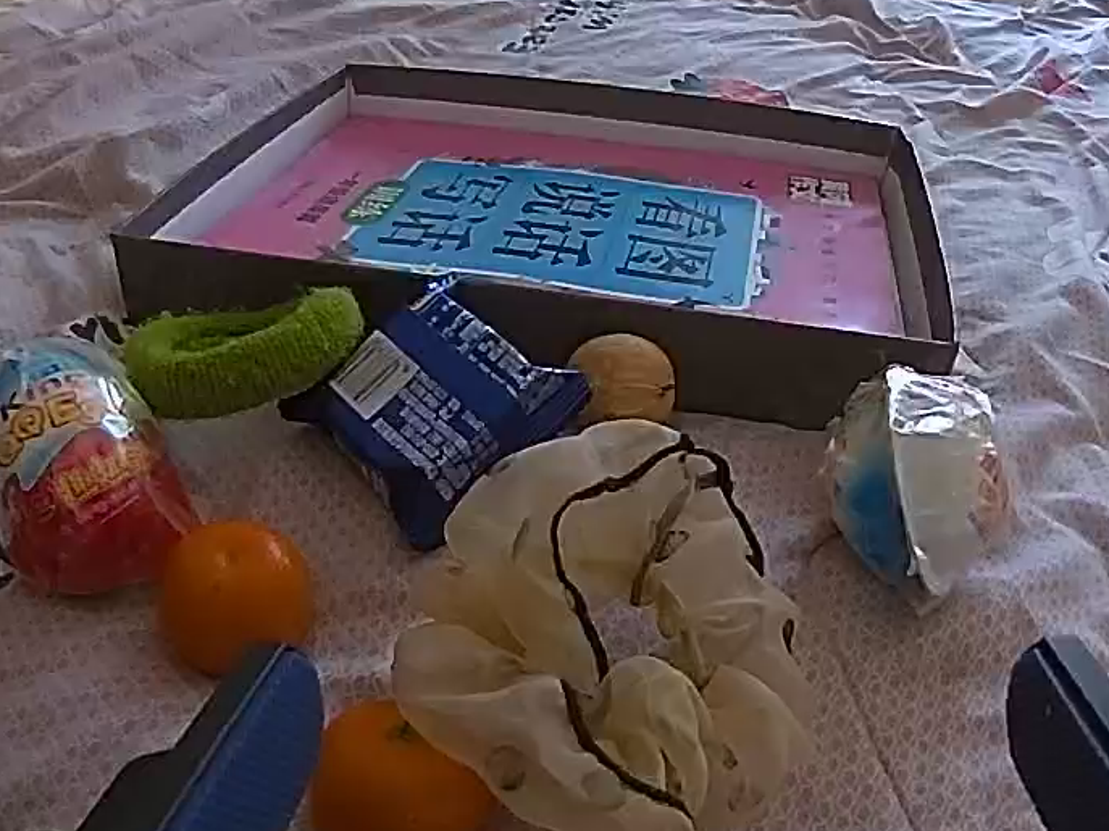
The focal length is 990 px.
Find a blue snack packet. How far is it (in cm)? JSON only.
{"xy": [441, 407], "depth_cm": 26.6}
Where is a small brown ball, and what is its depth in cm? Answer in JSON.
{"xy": [627, 375], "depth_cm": 29.3}
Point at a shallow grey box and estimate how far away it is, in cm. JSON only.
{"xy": [736, 367], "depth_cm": 31.2}
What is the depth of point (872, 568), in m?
0.248
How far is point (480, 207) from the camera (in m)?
0.427
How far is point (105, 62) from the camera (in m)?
0.504
